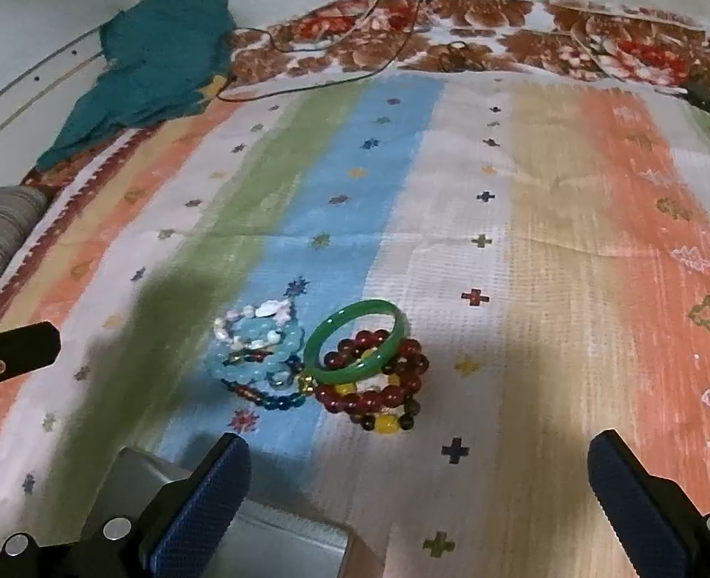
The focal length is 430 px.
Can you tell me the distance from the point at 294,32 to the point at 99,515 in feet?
3.228

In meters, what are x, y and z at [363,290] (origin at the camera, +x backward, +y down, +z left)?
(-0.324, 0.001, -0.007)

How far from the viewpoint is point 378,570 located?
178mm

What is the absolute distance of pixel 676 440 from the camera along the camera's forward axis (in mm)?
191

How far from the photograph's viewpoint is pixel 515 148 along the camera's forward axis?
0.429m

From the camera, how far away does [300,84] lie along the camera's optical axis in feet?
2.257

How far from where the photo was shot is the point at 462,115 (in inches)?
19.74

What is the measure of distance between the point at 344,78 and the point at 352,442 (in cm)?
61.8

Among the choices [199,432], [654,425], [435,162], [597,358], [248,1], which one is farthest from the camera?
[248,1]

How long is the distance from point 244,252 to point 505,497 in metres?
0.306

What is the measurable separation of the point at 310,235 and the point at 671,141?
0.456 m

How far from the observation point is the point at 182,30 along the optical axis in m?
0.826

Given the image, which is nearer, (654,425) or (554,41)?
(654,425)

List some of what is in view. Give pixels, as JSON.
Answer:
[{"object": "green bangle", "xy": [356, 341]}]

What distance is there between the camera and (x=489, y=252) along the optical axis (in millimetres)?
325

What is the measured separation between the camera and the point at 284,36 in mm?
853

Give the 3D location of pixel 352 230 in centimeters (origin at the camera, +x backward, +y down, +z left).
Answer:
(-37.9, -5.2, 0.3)

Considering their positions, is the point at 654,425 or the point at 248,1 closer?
the point at 654,425
